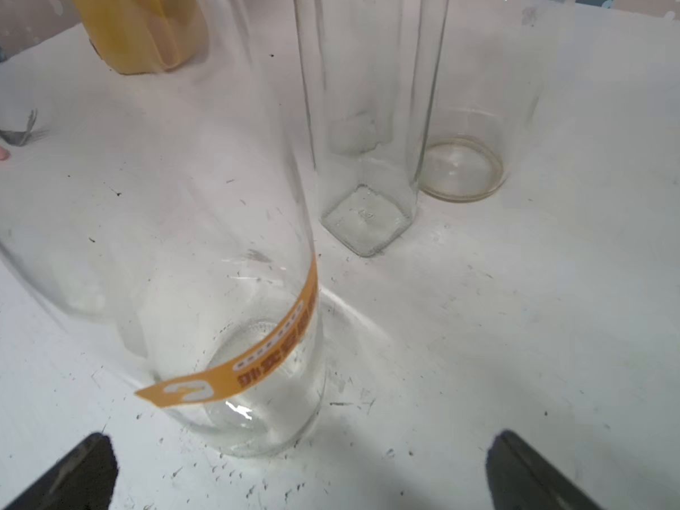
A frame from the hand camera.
Estimate how far from the lens the spot at (77, 408) is. Measure in centimeters. approx. 20.5cm
The spot at (503, 201) is less than 10cm from camera, true? (Y/N) N
Calculate the distance from the spot at (77, 408) to the spot at (323, 467). Measure in centimeters. approx. 14.1cm
Given the spot at (74, 409) and the spot at (514, 236), return the one farther from the camera. the spot at (514, 236)
Give an estimate of the distance between the spot at (514, 236) and the spot at (445, 292). Measure in centimeters. approx. 6.5cm
From this vantage point, how far off is the spot at (323, 467), in centimeters? approx. 18.9cm
